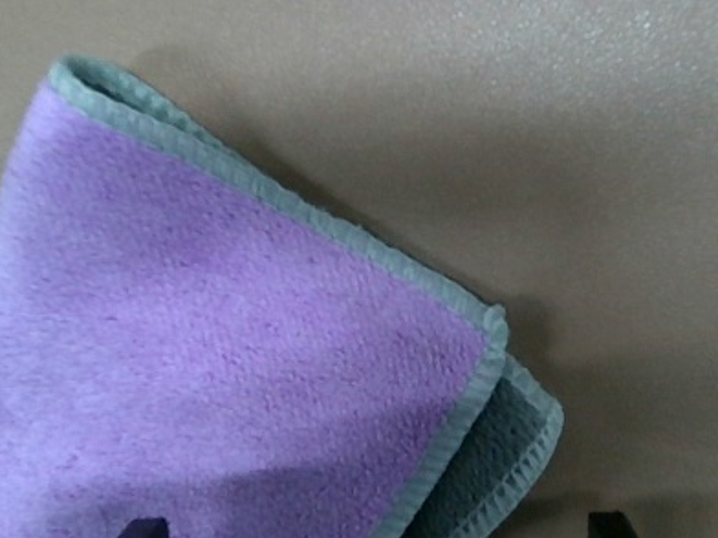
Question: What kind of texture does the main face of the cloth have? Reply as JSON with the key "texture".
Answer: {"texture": "fuzzy"}

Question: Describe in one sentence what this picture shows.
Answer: A folded purple cloth with grey-green edging lies on a plain brownish surface, with two small dark tips visible at the bottom edge.

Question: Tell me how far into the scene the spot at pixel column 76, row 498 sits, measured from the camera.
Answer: approx. 171 millimetres

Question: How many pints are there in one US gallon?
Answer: 8 pints

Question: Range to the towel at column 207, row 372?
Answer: approx. 160 millimetres

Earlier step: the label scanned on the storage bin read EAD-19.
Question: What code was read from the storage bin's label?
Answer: EAD-19

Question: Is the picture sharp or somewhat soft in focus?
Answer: Somewhat soft

